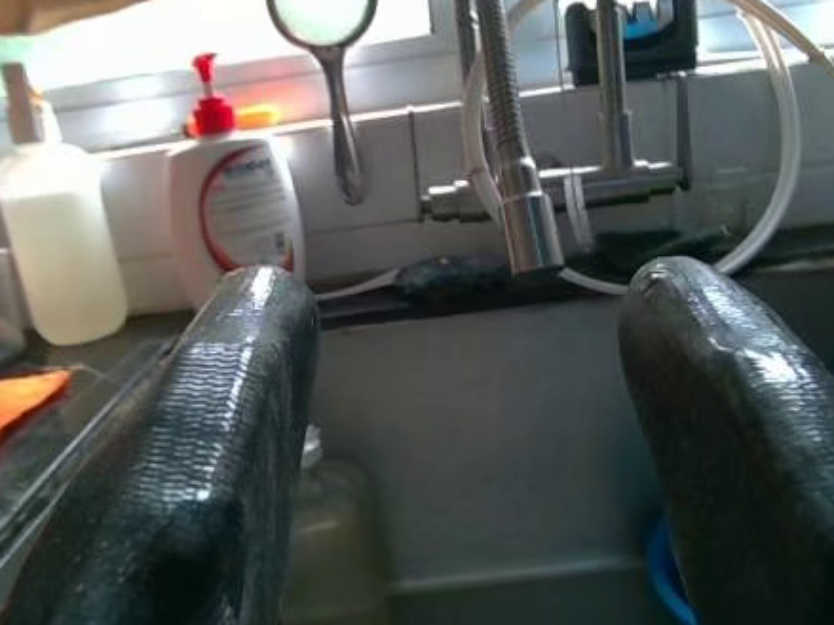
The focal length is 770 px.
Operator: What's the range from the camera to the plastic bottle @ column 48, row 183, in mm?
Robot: ~521 mm
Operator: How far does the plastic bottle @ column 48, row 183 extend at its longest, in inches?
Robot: ~7.1 in
